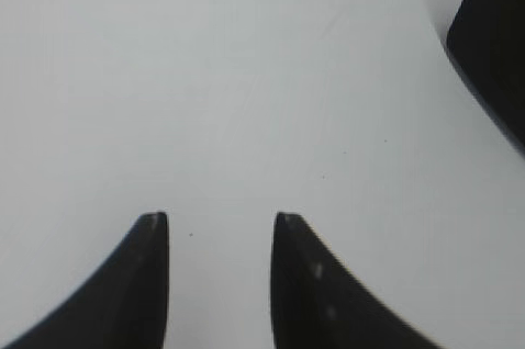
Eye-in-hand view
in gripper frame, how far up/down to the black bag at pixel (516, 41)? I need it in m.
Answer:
0.031 m down
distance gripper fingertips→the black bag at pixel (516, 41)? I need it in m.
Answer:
0.414 m
